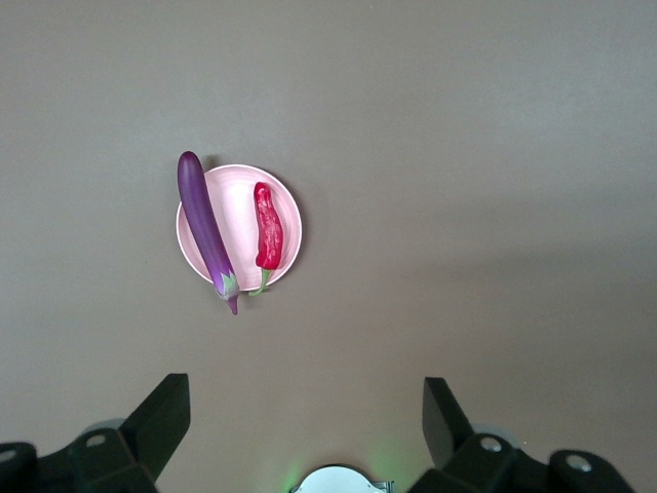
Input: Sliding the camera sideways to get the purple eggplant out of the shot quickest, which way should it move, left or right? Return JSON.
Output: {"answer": "right"}
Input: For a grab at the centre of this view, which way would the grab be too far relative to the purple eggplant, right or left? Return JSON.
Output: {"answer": "right"}
